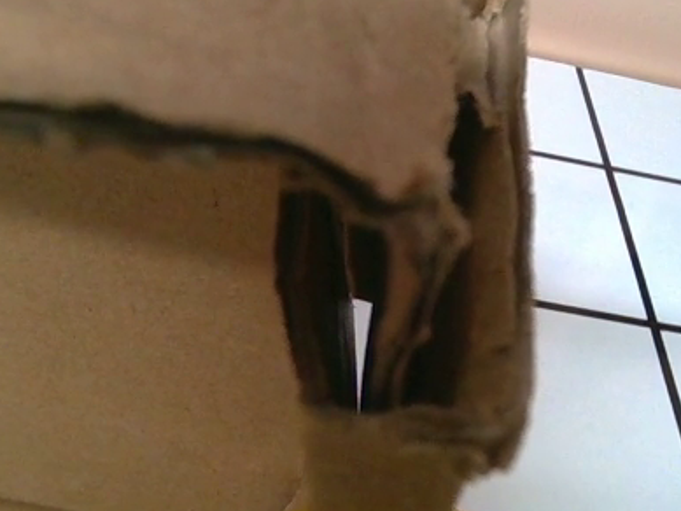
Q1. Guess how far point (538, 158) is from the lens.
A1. 32.9 cm

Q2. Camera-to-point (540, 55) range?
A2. 42.0 cm

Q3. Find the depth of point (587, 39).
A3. 42.5 cm

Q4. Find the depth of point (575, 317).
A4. 25.7 cm

